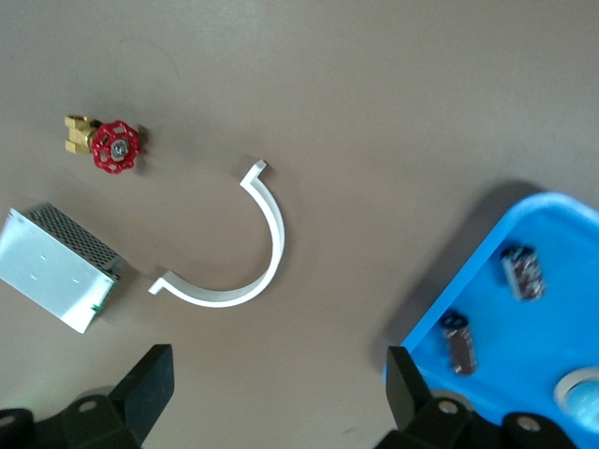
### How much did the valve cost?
The photo doesn't show what the valve cost.

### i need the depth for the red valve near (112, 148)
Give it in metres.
0.338

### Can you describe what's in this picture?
A gripper's black fingers hang over a plain greyish-brown surface holding a brass valve with a red handle, a silver metal box with a perforated side, a curved white piece and a blue tray with a few items in it.

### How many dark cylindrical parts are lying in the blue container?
Two

